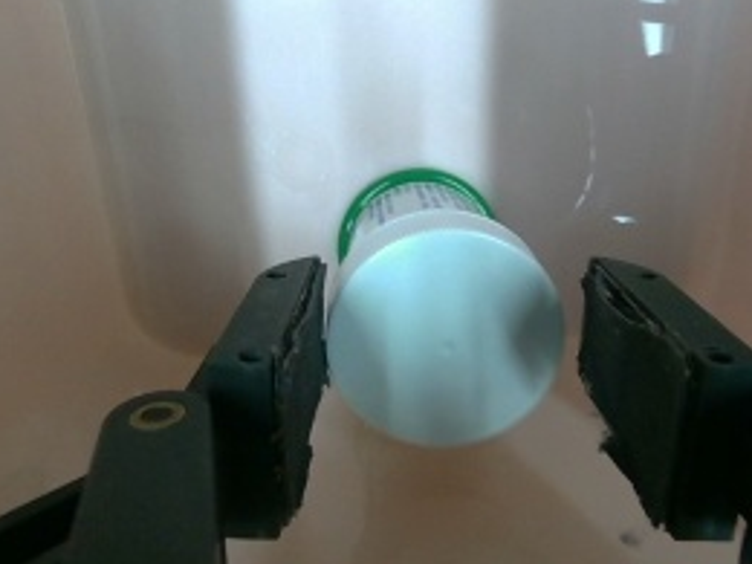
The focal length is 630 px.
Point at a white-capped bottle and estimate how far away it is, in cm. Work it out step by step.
Location: (443, 339)
Edge pixels: (336, 295), (562, 327)
Size in the image = √((562 - 336)² + (327 - 295)²) = 228 px
Physical size ≈ 3.0 cm
Distance = focal length · physical size / size in the image = 630 · 3.0 / 228 = 8.3 cm
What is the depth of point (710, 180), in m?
0.15
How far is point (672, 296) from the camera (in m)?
0.09
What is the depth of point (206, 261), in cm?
15.5
